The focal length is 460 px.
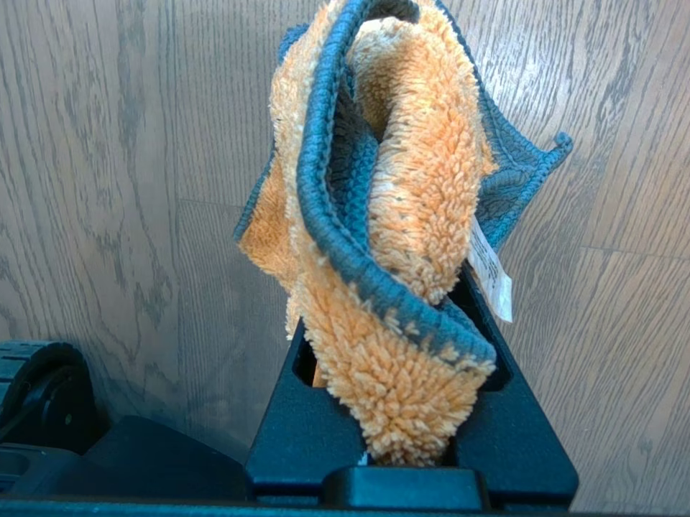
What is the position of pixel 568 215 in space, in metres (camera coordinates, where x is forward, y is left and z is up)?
(0.418, -0.203, 0.040)

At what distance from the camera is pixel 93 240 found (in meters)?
0.46

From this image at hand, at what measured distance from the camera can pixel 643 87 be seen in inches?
14.75

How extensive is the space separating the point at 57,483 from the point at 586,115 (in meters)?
0.49

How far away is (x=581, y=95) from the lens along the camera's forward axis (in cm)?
37.9

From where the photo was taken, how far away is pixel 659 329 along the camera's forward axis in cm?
45.3

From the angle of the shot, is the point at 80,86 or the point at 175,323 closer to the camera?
the point at 80,86

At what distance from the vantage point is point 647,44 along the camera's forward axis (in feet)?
1.19

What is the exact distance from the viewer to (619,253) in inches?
16.80

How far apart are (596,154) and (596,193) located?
3.5 centimetres

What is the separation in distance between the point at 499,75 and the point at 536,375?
30.1cm

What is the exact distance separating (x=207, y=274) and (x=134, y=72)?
0.633 feet

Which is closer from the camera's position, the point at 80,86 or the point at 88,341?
the point at 80,86

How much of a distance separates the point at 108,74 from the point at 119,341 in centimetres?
27.1

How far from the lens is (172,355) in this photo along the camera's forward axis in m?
0.50

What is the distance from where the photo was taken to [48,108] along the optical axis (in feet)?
1.36

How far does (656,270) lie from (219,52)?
44.1 centimetres

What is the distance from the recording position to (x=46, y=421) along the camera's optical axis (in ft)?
1.42

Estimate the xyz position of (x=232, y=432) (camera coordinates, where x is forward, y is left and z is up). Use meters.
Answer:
(0.537, 0.130, -0.202)

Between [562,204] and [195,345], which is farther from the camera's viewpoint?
[195,345]

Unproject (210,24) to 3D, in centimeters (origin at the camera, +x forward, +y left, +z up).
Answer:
(38.1, 11.0, 19.2)
